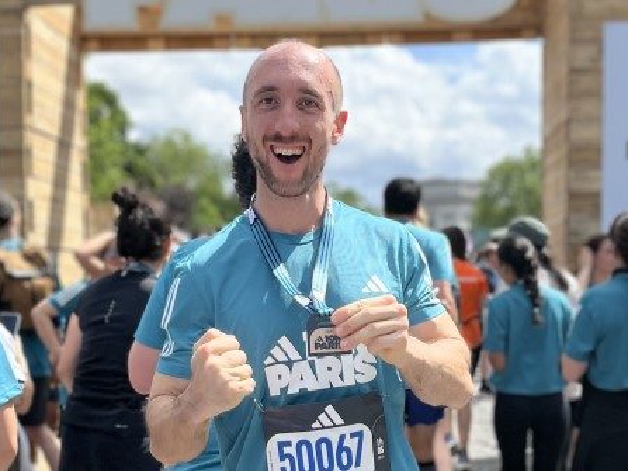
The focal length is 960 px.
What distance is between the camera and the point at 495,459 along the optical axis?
8859 millimetres

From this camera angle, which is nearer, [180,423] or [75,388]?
[180,423]

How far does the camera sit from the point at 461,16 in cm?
846

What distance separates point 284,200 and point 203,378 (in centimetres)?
50

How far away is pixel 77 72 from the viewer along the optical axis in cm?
961

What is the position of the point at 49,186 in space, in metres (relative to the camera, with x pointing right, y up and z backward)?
(-2.52, 0.47, -9.13)

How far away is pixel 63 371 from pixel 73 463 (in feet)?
1.37

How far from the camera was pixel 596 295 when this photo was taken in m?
4.55

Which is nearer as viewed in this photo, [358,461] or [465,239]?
[358,461]

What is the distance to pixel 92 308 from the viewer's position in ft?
13.2

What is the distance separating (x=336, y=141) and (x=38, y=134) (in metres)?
7.25

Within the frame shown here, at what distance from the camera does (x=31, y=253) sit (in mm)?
6937

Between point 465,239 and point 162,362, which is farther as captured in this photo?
point 465,239

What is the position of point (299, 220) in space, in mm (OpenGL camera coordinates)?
(-31, 34, -2104)

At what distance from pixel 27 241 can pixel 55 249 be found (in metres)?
0.58

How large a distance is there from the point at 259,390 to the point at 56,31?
26.4 feet

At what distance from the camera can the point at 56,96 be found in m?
9.27

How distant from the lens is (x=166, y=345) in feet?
6.65

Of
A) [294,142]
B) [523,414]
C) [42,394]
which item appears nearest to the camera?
[294,142]

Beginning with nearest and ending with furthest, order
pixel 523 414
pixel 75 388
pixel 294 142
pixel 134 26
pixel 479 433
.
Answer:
pixel 294 142
pixel 75 388
pixel 523 414
pixel 134 26
pixel 479 433

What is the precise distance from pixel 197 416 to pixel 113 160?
64.0 metres

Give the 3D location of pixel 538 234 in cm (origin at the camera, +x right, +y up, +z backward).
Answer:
(146, 1, -619)

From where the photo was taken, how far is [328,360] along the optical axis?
6.41 feet
